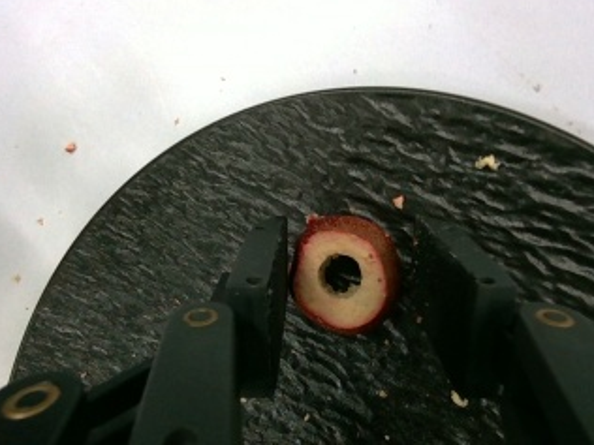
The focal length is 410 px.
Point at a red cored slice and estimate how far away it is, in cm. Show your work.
Pixel: (344, 288)
Edges: (345, 216), (345, 333)
Size in pixels = 333 - 216 = 117 px
Actual size ≈ 2.8 cm
Distance from the camera = focal length × actual size / size in pixels = 410 × 2.8 / 117 = 9.8 cm
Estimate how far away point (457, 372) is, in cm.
7.4
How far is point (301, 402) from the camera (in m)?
0.119
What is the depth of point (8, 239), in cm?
16.6
